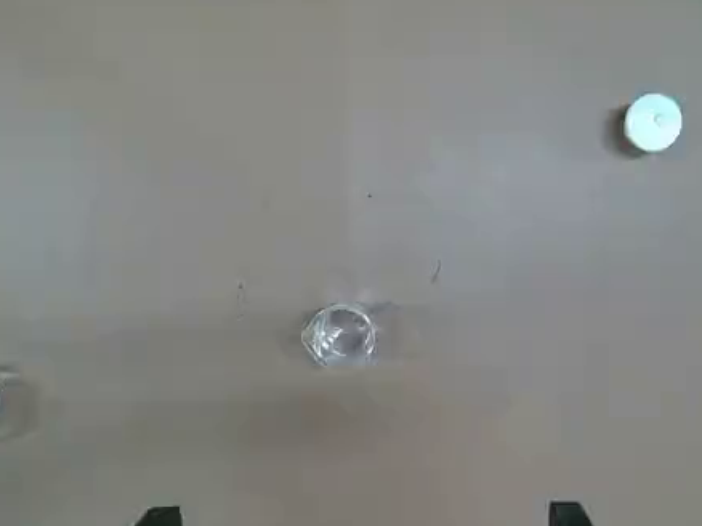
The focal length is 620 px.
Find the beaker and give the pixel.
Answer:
(338, 334)

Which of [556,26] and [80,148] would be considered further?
[80,148]

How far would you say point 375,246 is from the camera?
2.008 feet

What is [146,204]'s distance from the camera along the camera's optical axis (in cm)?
63.2

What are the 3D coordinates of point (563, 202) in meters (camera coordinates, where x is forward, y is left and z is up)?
(0.593, -0.208, 0.059)

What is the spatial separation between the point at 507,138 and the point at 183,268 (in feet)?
1.123

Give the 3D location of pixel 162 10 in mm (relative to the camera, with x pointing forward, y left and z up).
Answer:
(624, 180, 242)

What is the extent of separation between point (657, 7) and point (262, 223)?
1.426 feet

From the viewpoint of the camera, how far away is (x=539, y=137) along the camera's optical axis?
59.3 centimetres

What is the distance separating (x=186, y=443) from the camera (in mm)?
637

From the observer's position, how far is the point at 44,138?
639 mm

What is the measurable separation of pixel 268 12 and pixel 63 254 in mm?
312

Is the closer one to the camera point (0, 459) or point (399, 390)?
point (399, 390)

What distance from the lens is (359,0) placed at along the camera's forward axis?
0.605 metres

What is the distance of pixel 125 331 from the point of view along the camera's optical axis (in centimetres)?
63.9

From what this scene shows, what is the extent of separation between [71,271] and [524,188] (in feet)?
1.497

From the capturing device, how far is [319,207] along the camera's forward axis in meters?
0.616
